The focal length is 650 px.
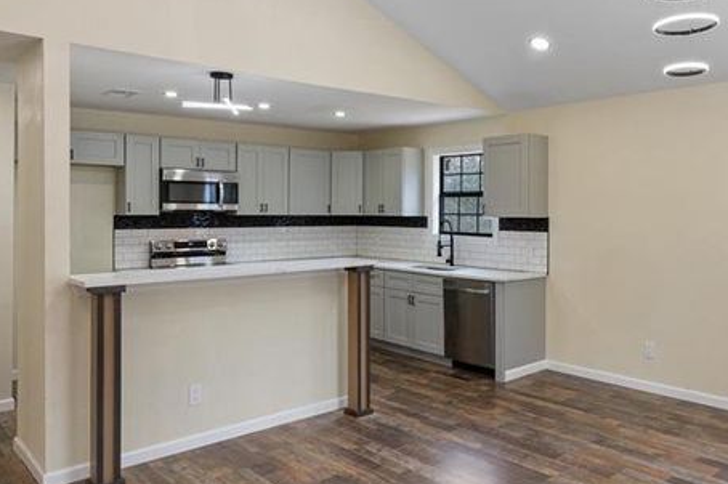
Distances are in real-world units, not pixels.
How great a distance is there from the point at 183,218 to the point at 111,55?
3.23 meters

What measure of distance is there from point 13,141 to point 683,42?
4.79 meters

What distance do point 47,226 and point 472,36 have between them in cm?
314

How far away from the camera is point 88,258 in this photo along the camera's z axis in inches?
258

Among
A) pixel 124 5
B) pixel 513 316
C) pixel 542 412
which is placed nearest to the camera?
pixel 124 5

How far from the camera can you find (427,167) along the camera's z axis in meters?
7.15

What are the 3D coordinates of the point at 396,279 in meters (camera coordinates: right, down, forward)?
(0.37, 0.38, 6.59)

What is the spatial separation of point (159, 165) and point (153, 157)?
0.31 ft

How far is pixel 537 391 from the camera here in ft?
16.9

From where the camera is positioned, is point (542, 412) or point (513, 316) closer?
point (542, 412)

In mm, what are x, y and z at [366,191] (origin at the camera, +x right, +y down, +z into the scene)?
(75, -594, 7567)

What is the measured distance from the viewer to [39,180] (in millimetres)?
3715

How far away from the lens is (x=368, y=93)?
498 centimetres

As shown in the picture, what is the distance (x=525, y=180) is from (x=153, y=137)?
359cm

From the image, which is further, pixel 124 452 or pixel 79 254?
pixel 79 254

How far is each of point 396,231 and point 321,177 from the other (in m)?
1.09

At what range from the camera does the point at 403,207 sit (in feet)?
23.4

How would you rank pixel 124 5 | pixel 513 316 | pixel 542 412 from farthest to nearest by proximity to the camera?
1. pixel 513 316
2. pixel 542 412
3. pixel 124 5

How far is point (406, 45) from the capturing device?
513 cm

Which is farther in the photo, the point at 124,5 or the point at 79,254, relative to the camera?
the point at 79,254

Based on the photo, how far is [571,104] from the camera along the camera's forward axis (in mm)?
5514

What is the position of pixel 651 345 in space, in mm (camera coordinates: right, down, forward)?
(2345, 837, 4977)

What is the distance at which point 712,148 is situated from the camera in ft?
14.9
